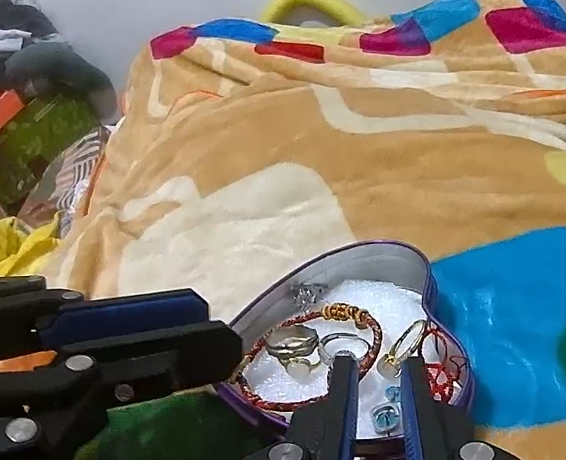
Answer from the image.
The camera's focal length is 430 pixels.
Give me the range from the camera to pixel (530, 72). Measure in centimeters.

The camera is 44.8 cm from pixel (530, 72).

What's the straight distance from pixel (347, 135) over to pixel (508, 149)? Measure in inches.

I get 4.5 in.

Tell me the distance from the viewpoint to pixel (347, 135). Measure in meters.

It's roughly 0.306 m from the lens.

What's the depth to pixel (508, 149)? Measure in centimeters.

I'd estimate 24.9 cm.

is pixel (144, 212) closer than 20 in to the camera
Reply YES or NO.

YES.

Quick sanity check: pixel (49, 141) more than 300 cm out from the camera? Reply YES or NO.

NO.

